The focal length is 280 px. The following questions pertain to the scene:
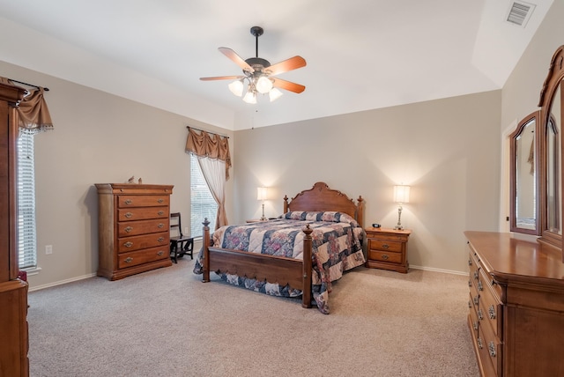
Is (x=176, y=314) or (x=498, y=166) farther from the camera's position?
(x=498, y=166)

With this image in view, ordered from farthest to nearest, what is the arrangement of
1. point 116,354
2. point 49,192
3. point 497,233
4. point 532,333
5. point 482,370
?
1. point 49,192
2. point 497,233
3. point 116,354
4. point 482,370
5. point 532,333

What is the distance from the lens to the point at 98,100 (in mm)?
4004

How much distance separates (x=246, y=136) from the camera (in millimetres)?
6305

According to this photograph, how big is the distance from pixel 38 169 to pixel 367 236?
180 inches

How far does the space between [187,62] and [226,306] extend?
3.29 m

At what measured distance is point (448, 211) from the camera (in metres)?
4.25

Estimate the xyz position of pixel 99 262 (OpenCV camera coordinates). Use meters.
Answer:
(-2.62, 1.06, 4.01)

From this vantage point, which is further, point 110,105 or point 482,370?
point 110,105

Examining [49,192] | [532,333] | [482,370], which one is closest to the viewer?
[532,333]

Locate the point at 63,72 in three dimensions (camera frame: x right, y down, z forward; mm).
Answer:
(-2820, -1498, 3623)

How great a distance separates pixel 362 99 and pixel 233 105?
2.66m

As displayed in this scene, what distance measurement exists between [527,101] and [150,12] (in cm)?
384

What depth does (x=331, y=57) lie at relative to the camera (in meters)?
3.72

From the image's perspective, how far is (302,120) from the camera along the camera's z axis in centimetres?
558

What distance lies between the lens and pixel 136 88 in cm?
443

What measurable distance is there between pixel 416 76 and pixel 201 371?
4434 mm

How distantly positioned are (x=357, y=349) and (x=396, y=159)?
10.8 feet

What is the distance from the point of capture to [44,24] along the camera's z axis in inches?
125

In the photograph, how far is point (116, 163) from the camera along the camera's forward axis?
4.25 m

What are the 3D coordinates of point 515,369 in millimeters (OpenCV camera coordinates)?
(1018, 788, 1220)

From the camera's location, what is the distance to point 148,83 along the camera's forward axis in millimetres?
4578

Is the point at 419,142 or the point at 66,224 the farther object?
the point at 419,142
